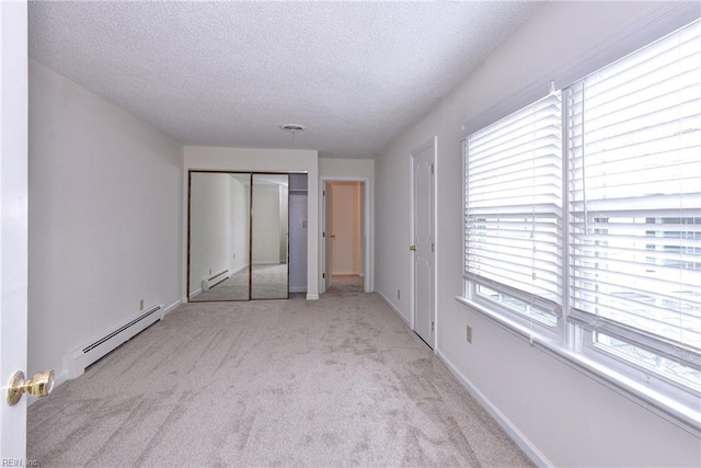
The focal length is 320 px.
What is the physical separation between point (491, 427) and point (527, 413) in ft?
0.99

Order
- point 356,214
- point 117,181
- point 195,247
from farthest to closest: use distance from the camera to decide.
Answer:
point 356,214 → point 195,247 → point 117,181

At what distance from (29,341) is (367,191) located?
15.4 feet

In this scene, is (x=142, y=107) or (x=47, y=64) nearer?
(x=47, y=64)

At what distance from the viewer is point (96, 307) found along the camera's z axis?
2.92m

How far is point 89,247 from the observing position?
2809mm

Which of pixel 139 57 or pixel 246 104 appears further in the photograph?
pixel 246 104

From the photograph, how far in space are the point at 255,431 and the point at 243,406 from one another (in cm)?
30

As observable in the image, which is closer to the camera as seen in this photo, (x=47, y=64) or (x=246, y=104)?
(x=47, y=64)

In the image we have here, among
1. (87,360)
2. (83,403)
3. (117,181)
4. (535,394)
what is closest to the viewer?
(535,394)

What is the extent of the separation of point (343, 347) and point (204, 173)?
3.47 metres

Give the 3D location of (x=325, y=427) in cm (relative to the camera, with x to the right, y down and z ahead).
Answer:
(-15, 116, 193)

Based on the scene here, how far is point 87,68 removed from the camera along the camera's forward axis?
2385 millimetres

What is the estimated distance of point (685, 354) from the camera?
3.27 feet

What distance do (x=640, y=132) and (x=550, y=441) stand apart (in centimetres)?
144

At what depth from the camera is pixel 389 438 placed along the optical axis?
1.84 m

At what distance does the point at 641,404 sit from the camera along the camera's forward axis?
1119 mm

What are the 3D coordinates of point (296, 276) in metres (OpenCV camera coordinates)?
(-0.95, 0.75, 5.65)

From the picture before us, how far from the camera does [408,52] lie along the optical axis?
209cm

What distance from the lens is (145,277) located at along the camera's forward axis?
377 centimetres

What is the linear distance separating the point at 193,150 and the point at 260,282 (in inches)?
89.1

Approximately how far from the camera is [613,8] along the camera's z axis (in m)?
1.25

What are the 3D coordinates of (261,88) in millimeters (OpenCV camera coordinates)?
(-744, -1215, 2686)
